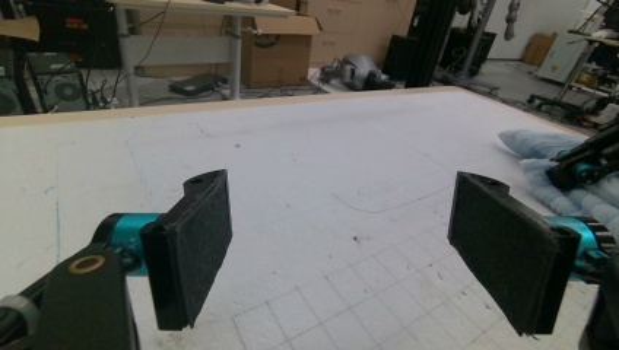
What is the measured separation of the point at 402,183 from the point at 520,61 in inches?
214.91

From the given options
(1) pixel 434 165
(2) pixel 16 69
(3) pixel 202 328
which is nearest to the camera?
(3) pixel 202 328

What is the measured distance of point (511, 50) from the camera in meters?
4.396

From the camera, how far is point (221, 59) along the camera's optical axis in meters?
1.837

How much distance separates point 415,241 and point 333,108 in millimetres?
255

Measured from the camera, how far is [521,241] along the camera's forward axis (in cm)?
6.9

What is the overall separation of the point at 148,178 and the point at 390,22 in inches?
126.54

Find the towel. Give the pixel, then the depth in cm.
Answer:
(545,149), 34.8 cm

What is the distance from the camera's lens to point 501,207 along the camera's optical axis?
0.253 ft

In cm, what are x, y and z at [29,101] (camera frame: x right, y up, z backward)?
(-102.4, 26.6, -115.2)

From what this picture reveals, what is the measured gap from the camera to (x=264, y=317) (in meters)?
0.162

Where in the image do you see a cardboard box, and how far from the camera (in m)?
(282,50), 2.302 m

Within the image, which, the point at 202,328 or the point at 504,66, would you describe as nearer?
the point at 202,328

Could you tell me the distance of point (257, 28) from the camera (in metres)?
2.094

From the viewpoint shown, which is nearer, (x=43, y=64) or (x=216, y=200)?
(x=216, y=200)

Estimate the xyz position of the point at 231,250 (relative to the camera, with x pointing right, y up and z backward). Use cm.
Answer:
(-4.8, -4.8, -19.7)

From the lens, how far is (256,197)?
246 mm

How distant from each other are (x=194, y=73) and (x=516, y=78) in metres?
3.895

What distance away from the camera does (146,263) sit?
6.8 centimetres
